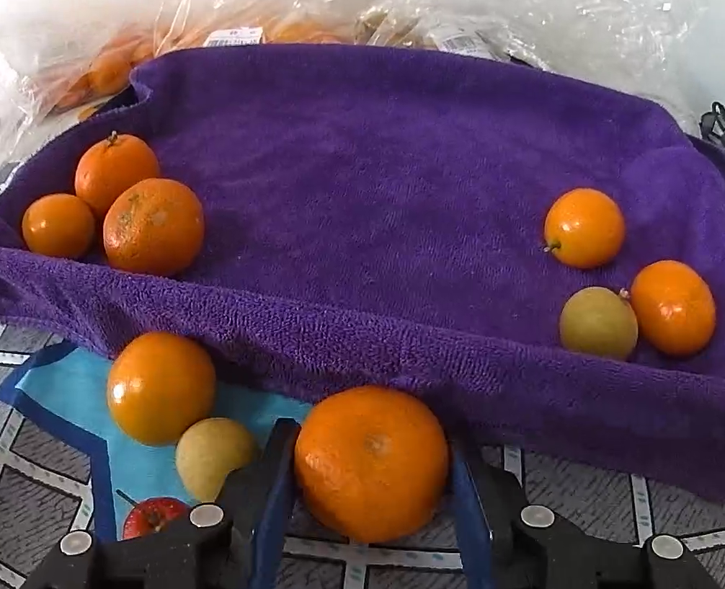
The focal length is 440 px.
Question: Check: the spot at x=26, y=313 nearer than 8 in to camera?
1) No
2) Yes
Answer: 2

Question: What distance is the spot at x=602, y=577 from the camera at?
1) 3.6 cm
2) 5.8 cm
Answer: 2

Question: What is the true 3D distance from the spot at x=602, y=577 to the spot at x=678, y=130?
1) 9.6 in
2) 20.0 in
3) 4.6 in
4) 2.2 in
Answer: 1

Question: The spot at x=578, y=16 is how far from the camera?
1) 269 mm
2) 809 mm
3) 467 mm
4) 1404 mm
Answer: 1

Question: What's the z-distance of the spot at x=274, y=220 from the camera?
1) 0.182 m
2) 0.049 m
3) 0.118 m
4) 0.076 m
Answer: 1

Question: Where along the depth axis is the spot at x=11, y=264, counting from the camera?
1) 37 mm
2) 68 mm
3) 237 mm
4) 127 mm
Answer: 4

